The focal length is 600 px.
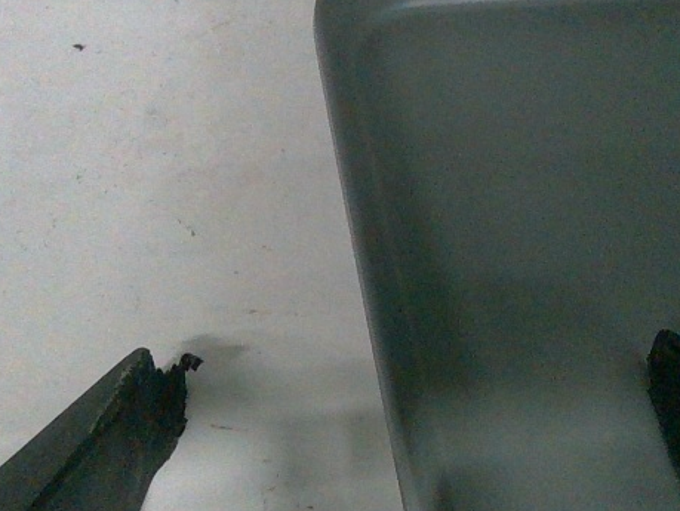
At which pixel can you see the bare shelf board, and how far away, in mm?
(86, 160), 127 mm

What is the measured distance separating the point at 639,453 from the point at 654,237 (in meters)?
0.041

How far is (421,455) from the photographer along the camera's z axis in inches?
3.88

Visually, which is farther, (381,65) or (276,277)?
(381,65)

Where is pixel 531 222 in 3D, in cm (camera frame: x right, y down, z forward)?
(3.8, -0.7, 11.7)

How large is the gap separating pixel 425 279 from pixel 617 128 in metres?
0.062

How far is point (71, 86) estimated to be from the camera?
0.141 metres

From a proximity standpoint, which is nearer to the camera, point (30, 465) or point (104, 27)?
point (30, 465)

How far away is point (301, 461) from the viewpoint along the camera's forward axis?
0.316 ft

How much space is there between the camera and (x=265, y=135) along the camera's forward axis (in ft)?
0.432

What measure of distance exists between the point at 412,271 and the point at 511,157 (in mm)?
35

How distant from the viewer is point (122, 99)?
136mm

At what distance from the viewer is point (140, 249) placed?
4.40 inches

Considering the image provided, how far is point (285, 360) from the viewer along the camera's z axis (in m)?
0.104

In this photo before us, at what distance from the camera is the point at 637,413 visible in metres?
0.102

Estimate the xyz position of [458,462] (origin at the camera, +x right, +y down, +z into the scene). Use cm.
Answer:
(1.9, 3.4, 9.8)

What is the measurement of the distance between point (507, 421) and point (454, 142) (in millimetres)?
61

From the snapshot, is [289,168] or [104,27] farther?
[104,27]
